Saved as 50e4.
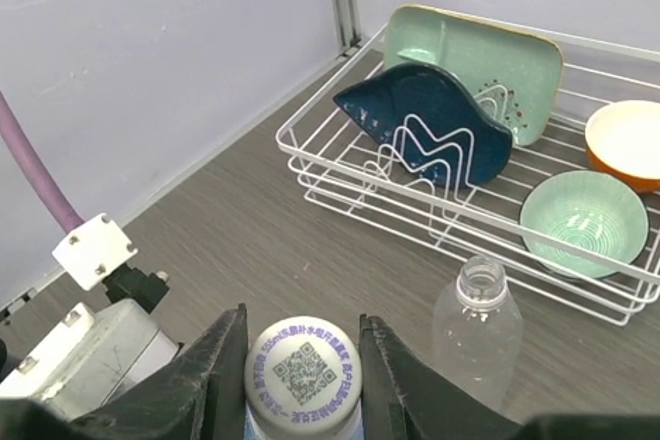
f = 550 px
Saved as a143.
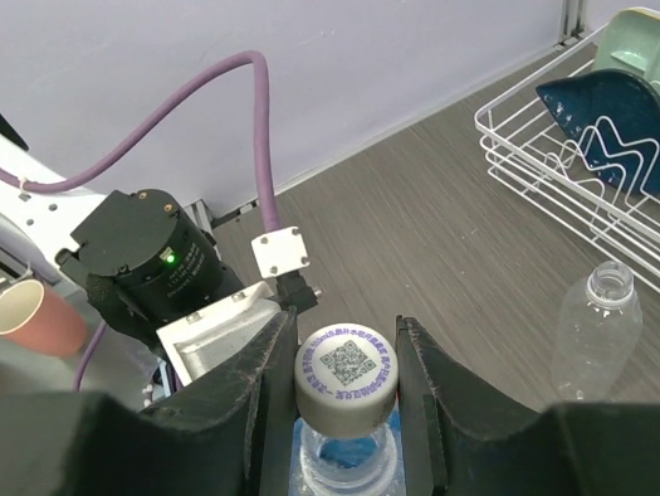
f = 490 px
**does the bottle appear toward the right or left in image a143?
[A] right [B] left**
A

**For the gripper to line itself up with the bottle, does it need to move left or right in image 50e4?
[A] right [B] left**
A

